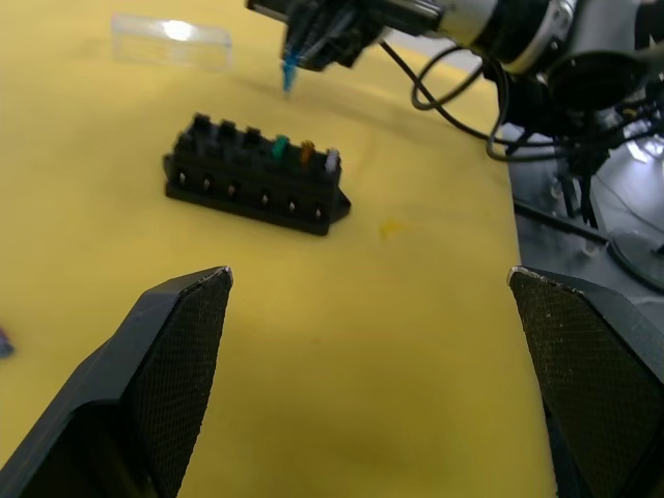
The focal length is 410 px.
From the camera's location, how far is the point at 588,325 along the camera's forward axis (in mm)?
72

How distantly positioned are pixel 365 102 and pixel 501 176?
0.464 feet

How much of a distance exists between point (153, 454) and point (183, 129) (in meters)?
0.259

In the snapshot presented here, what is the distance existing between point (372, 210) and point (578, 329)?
0.646 ft

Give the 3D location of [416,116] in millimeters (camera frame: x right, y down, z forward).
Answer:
(81, -124, 387)

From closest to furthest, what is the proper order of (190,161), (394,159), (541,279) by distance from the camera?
(541,279) < (190,161) < (394,159)

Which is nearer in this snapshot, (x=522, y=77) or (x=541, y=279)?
(x=541, y=279)

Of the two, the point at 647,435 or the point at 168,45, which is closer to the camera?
the point at 647,435

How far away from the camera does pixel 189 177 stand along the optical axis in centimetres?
22.6

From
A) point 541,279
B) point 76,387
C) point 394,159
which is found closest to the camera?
point 76,387

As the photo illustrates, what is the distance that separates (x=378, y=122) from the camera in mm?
359

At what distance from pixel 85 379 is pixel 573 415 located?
8.3cm

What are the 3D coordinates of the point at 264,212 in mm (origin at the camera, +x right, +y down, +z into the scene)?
(-37, -20, 228)

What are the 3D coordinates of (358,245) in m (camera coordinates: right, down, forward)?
(0.016, -0.001, 0.238)

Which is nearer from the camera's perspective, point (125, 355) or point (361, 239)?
point (125, 355)

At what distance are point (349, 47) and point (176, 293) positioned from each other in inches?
8.62

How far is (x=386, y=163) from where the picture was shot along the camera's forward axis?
31.2 cm

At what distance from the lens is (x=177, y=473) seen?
69mm

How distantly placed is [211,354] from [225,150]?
0.529 feet

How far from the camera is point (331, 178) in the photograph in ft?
0.746

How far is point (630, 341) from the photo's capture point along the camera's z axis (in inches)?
2.50

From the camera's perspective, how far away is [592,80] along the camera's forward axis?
1.015 feet

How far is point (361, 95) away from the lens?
393 millimetres
